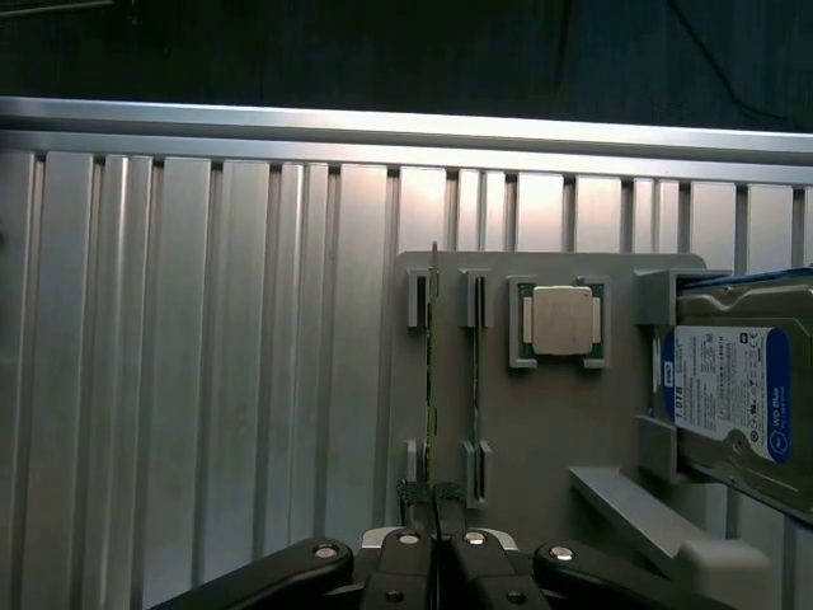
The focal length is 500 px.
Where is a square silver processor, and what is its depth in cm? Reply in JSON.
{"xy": [563, 308], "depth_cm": 31.6}
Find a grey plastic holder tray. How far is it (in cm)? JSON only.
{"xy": [563, 413], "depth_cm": 32.8}
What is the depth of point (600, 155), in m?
0.345
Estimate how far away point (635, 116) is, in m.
1.227
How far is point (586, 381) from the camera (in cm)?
32.9
